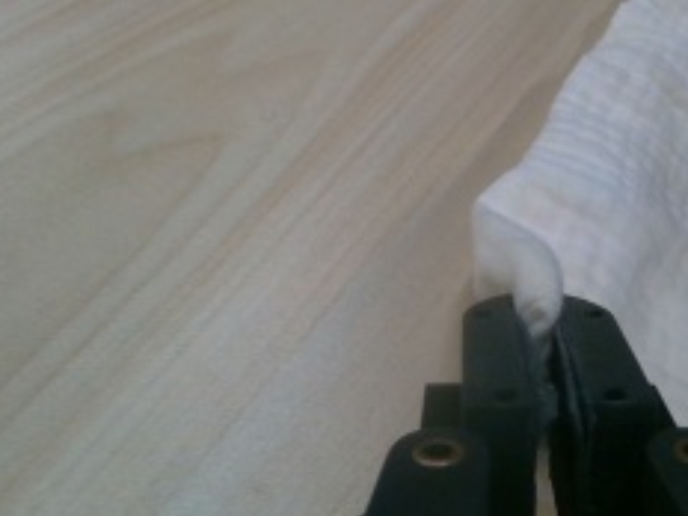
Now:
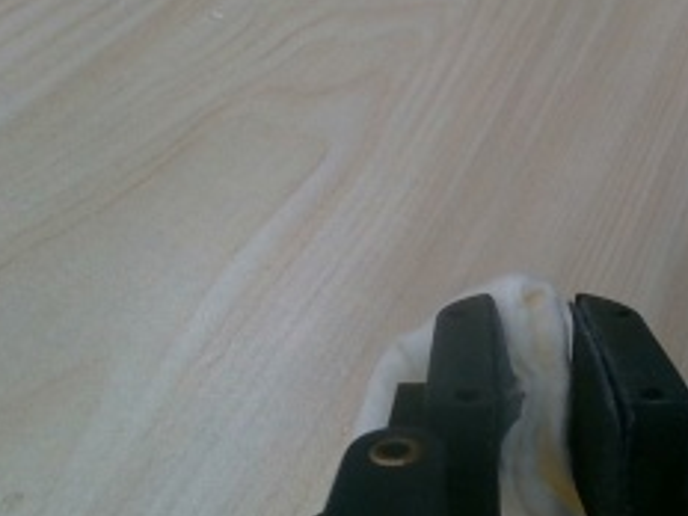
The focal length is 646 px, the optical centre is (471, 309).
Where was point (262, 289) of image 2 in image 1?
[421, 36]
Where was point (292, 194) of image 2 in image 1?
out of view
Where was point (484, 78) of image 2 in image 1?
out of view
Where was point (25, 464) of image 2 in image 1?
[272, 103]
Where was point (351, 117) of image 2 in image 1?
out of view
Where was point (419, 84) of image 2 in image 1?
out of view
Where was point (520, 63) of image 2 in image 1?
out of view
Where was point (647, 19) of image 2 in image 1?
out of view
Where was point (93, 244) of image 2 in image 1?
out of view
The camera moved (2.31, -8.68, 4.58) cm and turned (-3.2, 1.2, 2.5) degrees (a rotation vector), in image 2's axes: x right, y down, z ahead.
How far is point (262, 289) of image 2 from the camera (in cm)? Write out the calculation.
In image 1: (421, 36)
Lens distortion: small
With the camera's turn undone = (421, 36) rotated by (3.2, -1.2, -2.5) degrees = (393, -5)
Shift in y = -5 - 289 = -294 px
Pixels from centre = -5 - 309 = -314 px
Depth = (focal length * move down - pixels from centre * move ahead) / shift = (646 * (-8.68) - (-314) * 4.58) / (-294) = (-5607.28 - (-1438.12)) / (-294) = -4169.16 / (-294) = 14.2 cm
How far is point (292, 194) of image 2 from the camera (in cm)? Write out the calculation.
In image 1: out of view, so can't triangulate
Depth by eye ≈ 15.4 cm
